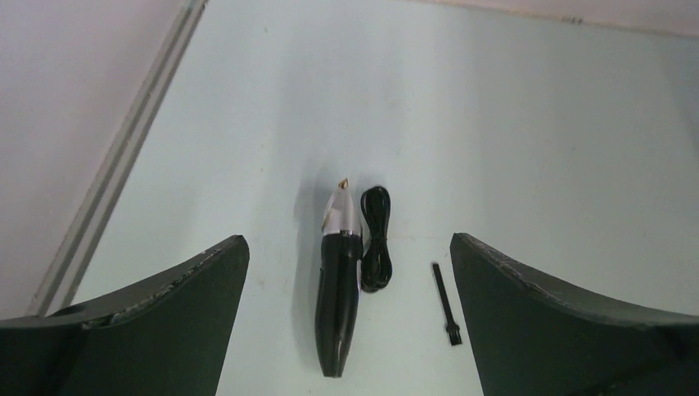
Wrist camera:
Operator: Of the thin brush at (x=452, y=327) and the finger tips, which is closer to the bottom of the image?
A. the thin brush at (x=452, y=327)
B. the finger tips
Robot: A. the thin brush at (x=452, y=327)
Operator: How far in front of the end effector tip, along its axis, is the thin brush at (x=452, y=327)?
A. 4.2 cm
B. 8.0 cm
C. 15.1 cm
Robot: A. 4.2 cm
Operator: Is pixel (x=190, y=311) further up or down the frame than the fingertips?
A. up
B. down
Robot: B. down
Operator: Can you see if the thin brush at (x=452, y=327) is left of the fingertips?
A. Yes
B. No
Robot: B. No
